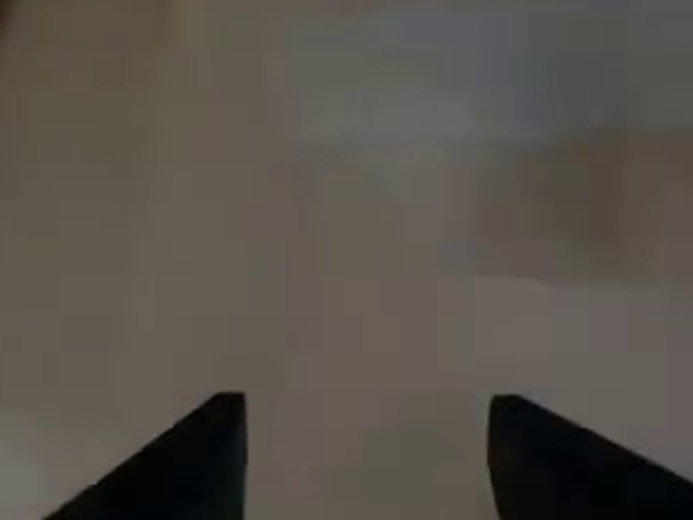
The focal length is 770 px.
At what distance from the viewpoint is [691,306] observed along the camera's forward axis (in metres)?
0.198

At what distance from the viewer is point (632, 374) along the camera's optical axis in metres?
0.195

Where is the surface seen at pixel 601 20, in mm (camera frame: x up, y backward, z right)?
(67, -221, 71)

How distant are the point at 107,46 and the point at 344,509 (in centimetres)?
15.9

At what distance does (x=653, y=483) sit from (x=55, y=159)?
0.204 m

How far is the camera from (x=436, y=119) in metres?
0.220

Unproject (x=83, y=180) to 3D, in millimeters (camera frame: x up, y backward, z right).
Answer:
(24, -230, -80)

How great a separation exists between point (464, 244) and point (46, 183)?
12.8 cm

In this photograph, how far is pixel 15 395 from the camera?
0.215 m

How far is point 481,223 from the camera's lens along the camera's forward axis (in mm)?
211

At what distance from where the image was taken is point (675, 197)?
0.206 metres

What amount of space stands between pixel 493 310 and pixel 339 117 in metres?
0.071

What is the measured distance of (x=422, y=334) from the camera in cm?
20.5

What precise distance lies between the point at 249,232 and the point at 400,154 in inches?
1.89

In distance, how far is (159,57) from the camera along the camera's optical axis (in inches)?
9.34

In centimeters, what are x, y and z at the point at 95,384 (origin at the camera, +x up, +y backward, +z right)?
(-3.5, -21.3, -7.2)

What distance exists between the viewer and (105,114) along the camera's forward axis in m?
0.235

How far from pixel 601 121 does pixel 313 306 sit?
0.093m
